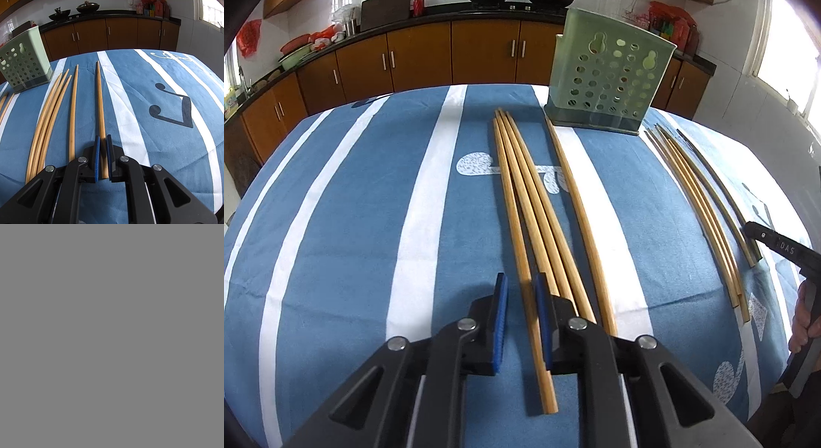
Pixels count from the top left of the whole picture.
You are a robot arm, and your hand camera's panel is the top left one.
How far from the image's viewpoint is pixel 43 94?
0.625 ft

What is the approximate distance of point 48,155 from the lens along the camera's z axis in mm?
114

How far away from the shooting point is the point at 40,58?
0.554 ft

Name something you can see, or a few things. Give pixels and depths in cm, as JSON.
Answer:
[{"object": "single chopstick", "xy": [101, 106], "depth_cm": 15.9}]

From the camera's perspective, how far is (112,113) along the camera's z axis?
0.510 ft

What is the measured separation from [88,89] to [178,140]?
0.173m

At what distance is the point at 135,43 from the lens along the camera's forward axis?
1.204 m

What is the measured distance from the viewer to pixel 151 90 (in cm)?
18.6

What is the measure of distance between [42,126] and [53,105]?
0.145 feet

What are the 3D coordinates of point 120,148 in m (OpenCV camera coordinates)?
(0.008, 0.035, 0.096)

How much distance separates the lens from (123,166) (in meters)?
0.074

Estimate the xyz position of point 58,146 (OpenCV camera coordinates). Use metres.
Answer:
(-0.071, 0.046, 0.123)

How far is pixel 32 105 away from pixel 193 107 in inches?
12.47

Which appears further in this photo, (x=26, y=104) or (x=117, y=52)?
(x=117, y=52)

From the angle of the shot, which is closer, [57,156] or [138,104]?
[57,156]

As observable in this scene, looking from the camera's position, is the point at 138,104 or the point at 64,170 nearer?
the point at 64,170

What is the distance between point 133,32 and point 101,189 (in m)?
1.503

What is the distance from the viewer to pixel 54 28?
2.627ft
